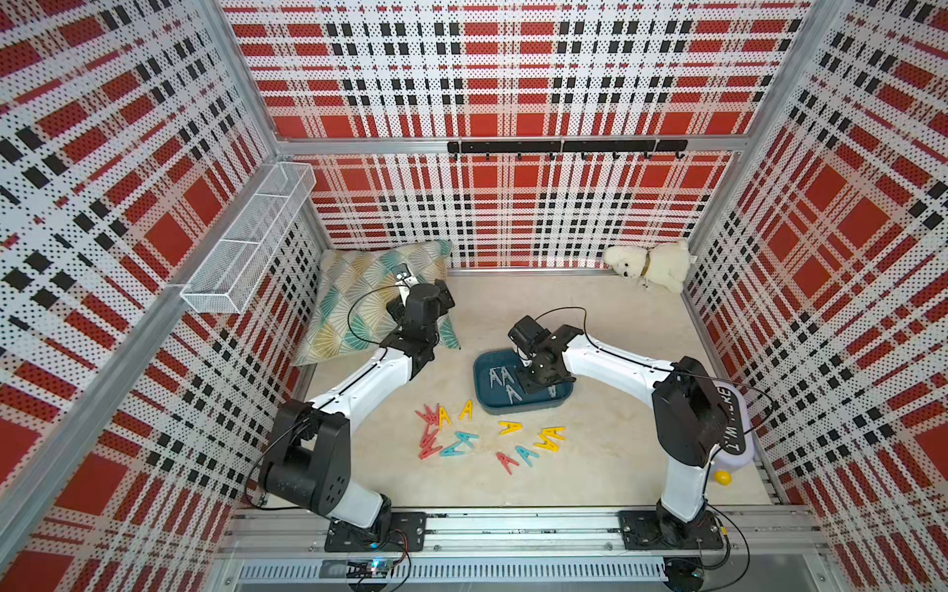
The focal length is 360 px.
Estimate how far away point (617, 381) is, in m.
0.567
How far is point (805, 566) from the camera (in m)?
0.717
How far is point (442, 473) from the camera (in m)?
0.834
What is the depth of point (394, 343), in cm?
64.5
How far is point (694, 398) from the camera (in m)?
0.536
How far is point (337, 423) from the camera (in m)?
0.447
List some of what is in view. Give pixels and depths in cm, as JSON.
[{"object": "grey clothespin", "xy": [512, 393], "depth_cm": 94.4}, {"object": "teal clothespin", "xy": [464, 436], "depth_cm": 87.6}, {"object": "teal clothespin", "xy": [450, 451], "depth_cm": 85.3}, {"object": "red clothespin", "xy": [504, 459], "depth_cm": 84.2}, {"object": "aluminium base rail", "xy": [751, 553], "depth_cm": 66.3}, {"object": "teal clothespin", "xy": [525, 453], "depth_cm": 84.9}]
